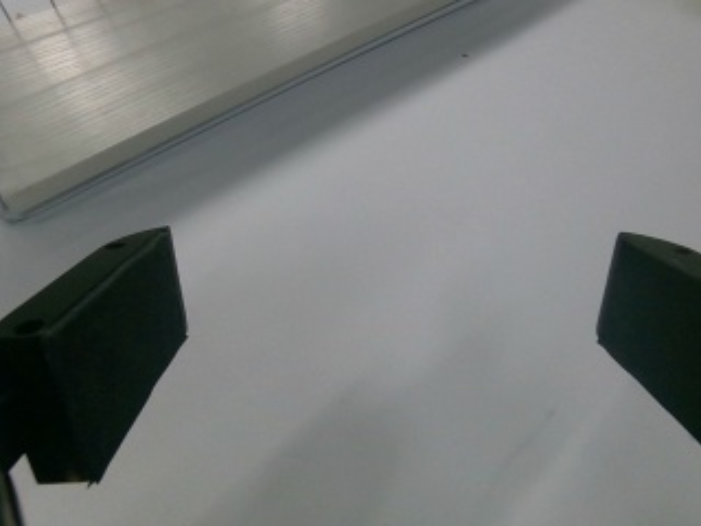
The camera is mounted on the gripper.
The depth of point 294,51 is 249 millimeters.
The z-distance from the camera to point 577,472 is 134 millimeters.
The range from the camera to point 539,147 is 221 millimeters.
